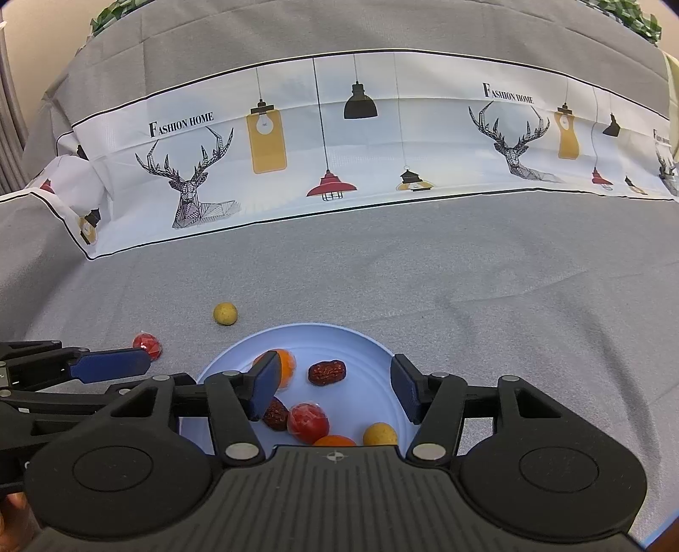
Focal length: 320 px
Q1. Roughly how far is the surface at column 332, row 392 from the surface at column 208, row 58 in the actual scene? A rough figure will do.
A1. Approximately 566 mm.

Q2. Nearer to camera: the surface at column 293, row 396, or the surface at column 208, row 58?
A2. The surface at column 293, row 396 is closer.

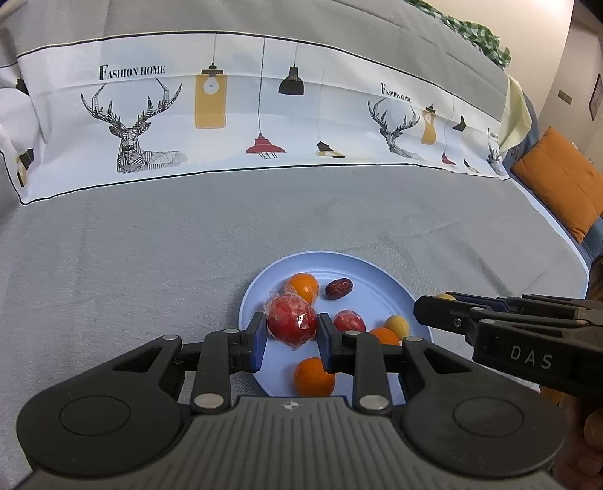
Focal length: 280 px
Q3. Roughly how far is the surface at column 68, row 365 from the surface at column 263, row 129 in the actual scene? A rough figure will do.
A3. Approximately 518 mm.

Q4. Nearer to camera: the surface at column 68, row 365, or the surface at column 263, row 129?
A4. The surface at column 68, row 365 is closer.

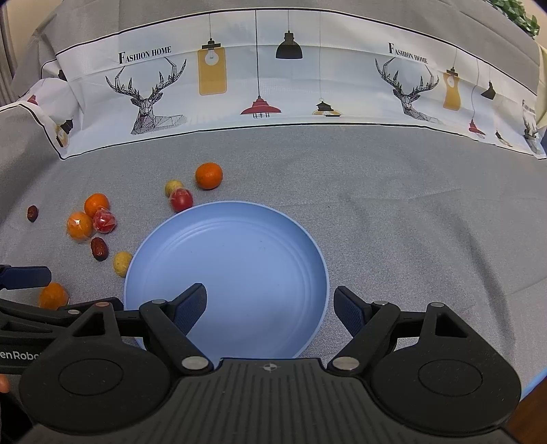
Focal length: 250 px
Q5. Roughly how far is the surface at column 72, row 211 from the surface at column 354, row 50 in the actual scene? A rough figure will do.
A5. Approximately 643 mm.

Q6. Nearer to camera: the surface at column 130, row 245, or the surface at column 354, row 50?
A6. The surface at column 130, row 245 is closer.

